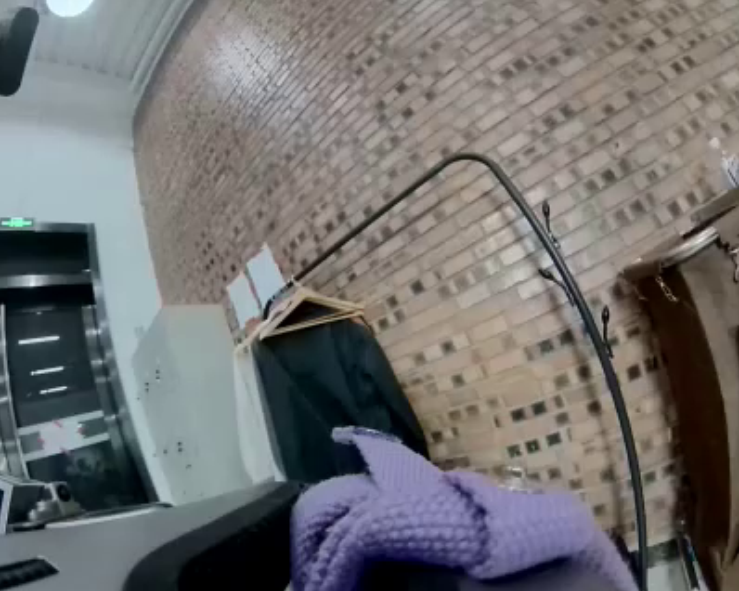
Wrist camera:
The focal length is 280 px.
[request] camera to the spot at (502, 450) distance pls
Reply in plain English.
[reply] Close to 0.902 m.
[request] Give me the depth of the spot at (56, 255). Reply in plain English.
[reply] Looks like 1.505 m.
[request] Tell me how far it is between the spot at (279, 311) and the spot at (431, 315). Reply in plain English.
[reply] They're about 0.562 m apart.
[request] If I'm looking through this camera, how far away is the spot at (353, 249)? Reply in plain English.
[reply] The camera is 1.193 m from the spot at (353, 249).
